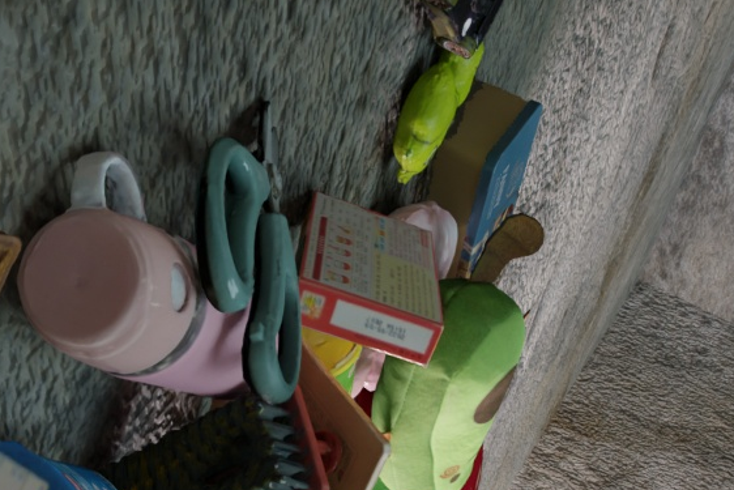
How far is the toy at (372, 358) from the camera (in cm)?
88.5
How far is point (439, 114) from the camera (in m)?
0.77
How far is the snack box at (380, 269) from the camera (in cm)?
65.4
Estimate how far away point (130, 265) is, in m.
0.51
